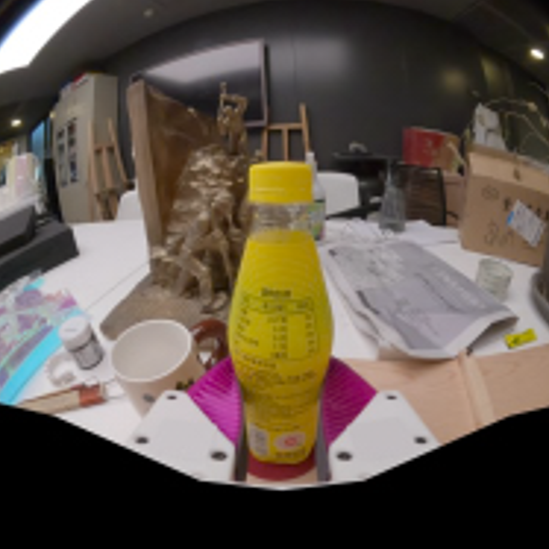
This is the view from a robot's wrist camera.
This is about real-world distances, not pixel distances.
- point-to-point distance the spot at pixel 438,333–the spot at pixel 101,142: 10.1 feet
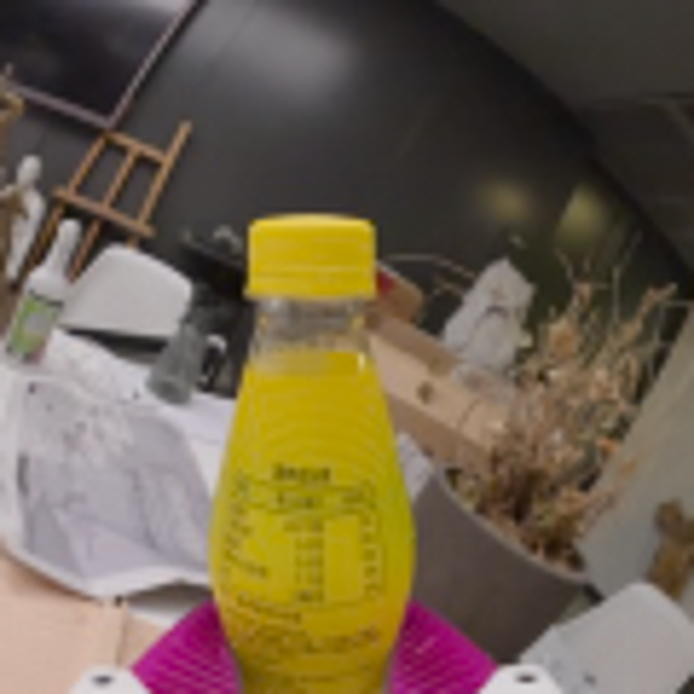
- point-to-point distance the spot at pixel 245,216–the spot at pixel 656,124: 7.6 feet
